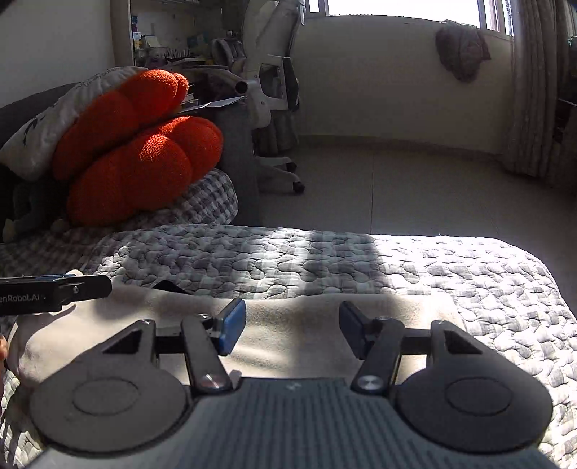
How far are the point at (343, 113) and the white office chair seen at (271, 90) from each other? around 97.2 cm
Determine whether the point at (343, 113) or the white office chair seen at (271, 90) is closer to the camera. the white office chair seen at (271, 90)
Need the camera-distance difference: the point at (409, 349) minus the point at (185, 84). around -42.8 cm
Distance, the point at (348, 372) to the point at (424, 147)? around 206.9 cm
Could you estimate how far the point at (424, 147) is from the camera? around 179.1 cm
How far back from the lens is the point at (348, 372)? around 15.3 cm
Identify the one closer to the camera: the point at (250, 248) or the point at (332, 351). the point at (332, 351)
